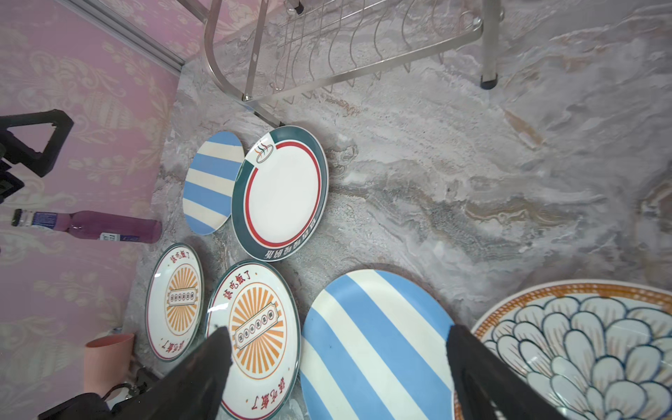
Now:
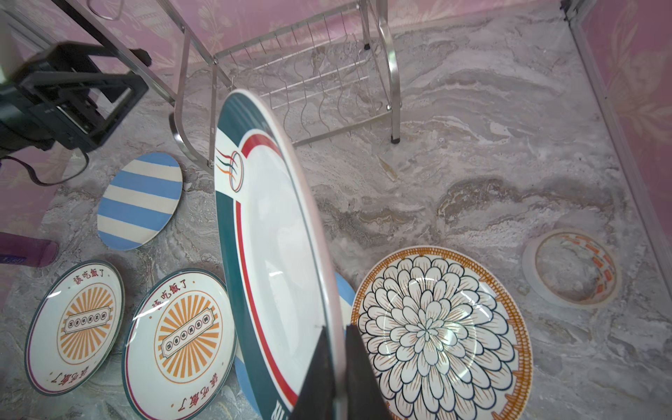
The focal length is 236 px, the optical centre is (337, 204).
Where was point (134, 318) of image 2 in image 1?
[211, 304]
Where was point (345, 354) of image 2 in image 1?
moved
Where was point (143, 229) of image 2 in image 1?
[216, 214]
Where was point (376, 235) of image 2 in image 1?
[497, 242]
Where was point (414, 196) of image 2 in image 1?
[580, 176]
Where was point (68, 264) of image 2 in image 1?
[168, 242]
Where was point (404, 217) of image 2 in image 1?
[555, 214]
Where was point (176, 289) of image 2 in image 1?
[242, 279]
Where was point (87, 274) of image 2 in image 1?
[179, 255]
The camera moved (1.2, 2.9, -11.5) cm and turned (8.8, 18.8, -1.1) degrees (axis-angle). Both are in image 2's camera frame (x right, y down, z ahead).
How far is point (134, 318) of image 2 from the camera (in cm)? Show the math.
In image 1: (211, 304)
Lens distortion: small, but non-square pixels can throw off triangulation
Depth by eye ≈ 39.0 cm
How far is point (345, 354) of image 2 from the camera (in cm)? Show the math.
In image 1: it moved, so can't triangulate
Depth by eye ≈ 7.1 cm
